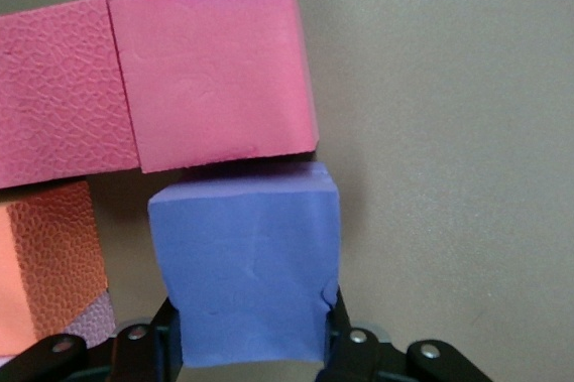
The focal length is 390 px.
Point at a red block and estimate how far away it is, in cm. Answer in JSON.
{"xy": [214, 67], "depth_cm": 12.7}
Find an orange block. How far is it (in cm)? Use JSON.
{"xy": [17, 268], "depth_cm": 14.6}
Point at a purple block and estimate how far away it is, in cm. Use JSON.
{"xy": [250, 258], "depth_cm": 12.2}
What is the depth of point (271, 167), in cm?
17.0
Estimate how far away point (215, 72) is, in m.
0.127
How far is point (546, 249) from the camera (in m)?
0.179
